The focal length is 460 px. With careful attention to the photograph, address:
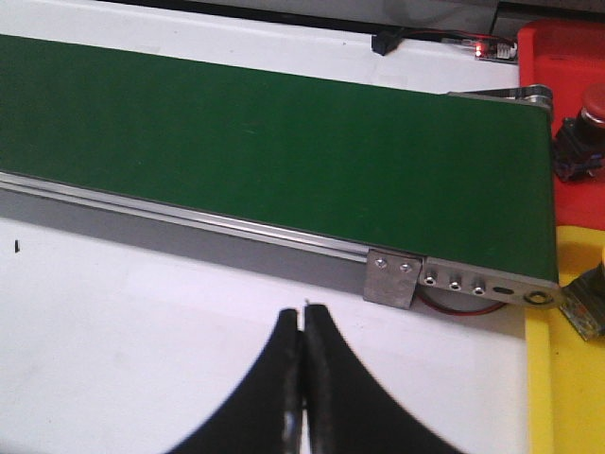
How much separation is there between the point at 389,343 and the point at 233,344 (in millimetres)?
109

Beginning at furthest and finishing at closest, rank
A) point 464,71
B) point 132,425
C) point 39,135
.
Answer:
1. point 464,71
2. point 39,135
3. point 132,425

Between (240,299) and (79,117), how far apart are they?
19.1cm

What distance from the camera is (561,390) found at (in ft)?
0.984

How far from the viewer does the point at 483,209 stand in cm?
30.1

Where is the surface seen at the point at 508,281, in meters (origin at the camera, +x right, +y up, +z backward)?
(0.122, -0.038, -0.274)

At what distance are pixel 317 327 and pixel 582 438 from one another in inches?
10.76

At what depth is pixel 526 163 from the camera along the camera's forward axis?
0.322 meters

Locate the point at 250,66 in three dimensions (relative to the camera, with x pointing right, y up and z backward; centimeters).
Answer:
(-5.4, 16.2, -50.9)

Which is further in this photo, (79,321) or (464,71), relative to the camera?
(464,71)

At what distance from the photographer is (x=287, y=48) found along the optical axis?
0.524 m

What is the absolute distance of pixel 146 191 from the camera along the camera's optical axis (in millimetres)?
321

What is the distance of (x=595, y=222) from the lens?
34.3 centimetres

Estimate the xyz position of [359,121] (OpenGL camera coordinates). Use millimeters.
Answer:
(45, 71, -352)

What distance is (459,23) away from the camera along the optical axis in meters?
0.508

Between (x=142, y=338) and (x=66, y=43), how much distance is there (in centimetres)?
27.7

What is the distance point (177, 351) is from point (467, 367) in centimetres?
19.8

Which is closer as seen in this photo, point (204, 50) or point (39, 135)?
point (39, 135)

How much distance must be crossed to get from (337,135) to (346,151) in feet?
0.056

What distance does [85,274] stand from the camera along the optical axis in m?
0.367

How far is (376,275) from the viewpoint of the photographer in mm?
307

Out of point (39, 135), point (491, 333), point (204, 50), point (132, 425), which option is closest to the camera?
point (132, 425)

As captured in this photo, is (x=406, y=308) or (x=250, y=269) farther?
(x=250, y=269)
